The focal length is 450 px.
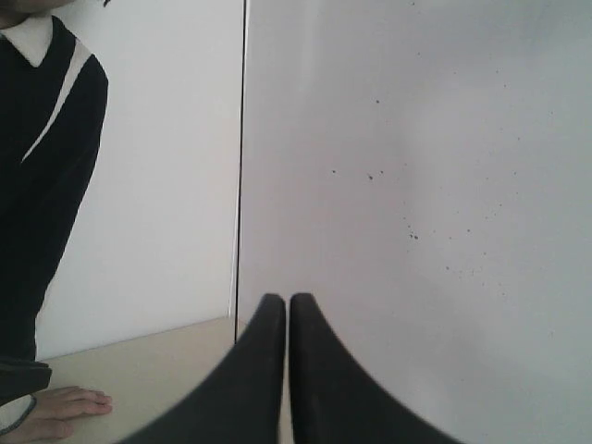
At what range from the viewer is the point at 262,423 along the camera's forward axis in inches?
2.48

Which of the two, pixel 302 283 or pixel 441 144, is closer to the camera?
pixel 441 144

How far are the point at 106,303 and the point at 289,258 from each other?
0.400 m

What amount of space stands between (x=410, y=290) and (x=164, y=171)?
22.85 inches

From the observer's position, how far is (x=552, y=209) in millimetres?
654

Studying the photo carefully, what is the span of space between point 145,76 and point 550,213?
2.569ft

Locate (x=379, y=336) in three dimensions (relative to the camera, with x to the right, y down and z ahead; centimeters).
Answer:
(15.9, 24.8, 85.9)

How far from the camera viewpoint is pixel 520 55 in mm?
687

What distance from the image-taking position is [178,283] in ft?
3.570

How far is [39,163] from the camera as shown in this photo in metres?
0.637

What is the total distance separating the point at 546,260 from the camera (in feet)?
2.161

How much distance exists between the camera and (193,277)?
111.6 centimetres

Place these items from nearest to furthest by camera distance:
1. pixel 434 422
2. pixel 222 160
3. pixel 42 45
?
pixel 42 45 < pixel 434 422 < pixel 222 160

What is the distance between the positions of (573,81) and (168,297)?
2.947ft

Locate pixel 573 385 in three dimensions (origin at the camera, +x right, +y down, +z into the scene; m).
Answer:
(0.381, 0.248, 0.629)

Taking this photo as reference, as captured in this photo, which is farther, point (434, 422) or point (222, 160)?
point (222, 160)

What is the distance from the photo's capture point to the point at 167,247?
1.052 meters

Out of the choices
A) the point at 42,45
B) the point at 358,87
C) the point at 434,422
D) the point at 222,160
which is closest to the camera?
the point at 42,45

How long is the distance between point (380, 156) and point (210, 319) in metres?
0.620

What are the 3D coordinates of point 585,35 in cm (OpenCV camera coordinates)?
(39.4, -22.9, 62.4)

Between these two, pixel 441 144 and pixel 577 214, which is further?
pixel 441 144

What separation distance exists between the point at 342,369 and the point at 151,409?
0.798m

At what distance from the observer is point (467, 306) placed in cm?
74.0
